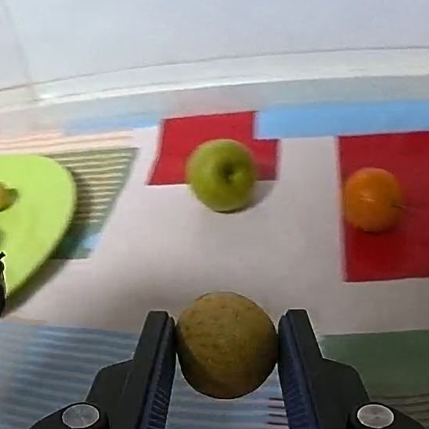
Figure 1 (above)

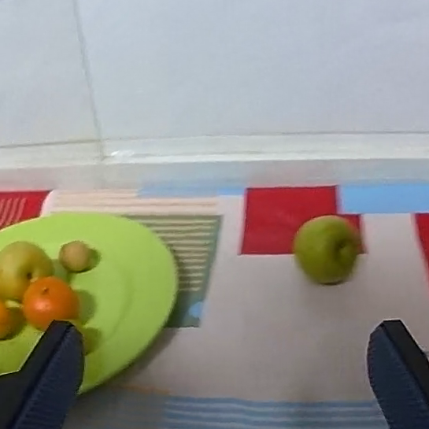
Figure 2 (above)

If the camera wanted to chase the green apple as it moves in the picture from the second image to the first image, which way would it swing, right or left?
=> left
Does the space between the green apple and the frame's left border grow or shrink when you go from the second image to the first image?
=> shrink
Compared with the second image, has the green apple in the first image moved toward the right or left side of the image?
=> left
